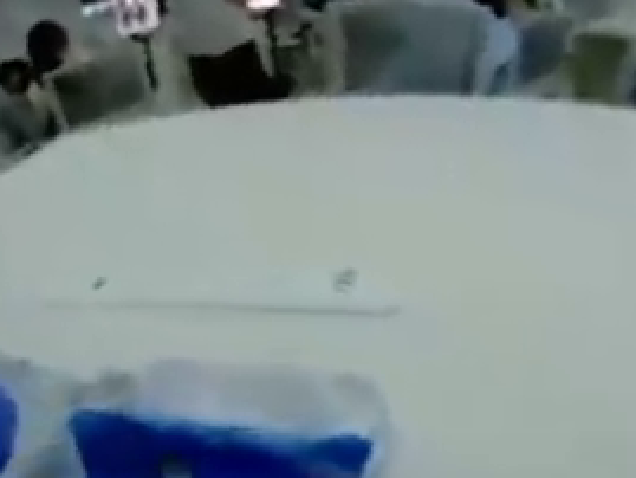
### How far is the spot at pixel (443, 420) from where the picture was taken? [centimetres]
~22.6 centimetres

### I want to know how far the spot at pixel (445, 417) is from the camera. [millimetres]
~227 millimetres

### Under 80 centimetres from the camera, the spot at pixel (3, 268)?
yes

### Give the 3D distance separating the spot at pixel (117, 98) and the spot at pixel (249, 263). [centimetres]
~194.6 centimetres

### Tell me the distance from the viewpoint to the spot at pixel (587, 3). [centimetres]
~423.1 centimetres

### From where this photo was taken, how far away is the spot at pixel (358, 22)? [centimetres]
~127.0 centimetres

